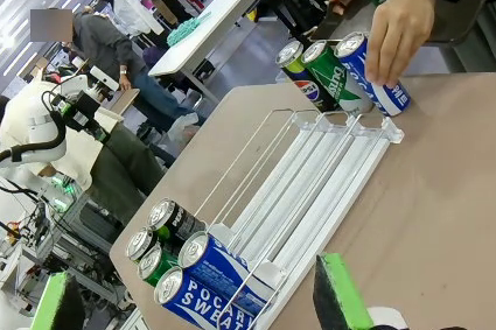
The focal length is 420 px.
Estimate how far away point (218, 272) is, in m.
0.49
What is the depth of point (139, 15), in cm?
426.6
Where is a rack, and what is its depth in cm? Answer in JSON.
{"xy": [314, 167], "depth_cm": 65.7}
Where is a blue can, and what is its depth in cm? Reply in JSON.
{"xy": [205, 258], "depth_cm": 47.9}
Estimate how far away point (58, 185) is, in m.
2.83
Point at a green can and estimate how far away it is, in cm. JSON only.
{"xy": [156, 261], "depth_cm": 54.9}
